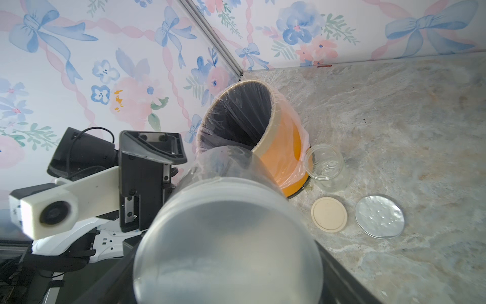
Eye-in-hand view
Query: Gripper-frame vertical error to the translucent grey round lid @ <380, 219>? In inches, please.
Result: 7.7 inches down
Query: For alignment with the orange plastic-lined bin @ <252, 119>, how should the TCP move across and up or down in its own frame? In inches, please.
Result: 2.1 inches right; 2.2 inches down
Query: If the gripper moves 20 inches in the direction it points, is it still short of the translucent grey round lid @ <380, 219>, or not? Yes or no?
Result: no
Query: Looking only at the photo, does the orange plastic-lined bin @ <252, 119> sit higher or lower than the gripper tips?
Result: higher
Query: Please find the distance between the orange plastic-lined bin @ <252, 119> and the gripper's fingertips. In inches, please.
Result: about 17.1 inches
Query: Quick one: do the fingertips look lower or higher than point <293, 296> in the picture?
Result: higher
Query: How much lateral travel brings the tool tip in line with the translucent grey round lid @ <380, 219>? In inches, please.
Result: 12.5 inches right
